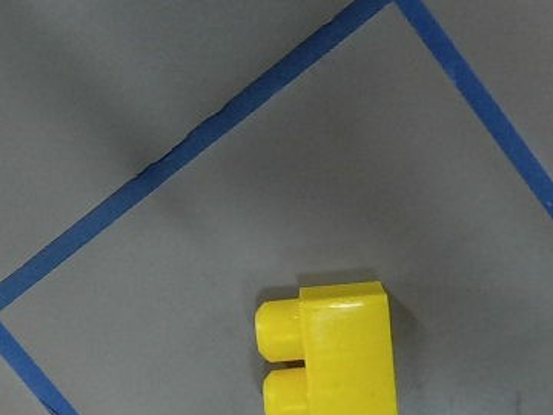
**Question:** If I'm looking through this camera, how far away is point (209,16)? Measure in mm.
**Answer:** Approximately 314 millimetres

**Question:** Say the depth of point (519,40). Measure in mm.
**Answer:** Approximately 312 millimetres

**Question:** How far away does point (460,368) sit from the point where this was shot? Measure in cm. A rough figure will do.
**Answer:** Approximately 32 centimetres

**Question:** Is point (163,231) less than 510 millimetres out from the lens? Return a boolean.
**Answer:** True

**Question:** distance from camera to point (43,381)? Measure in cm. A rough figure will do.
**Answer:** Approximately 33 centimetres

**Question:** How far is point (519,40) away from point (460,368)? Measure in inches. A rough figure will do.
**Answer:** Approximately 6 inches

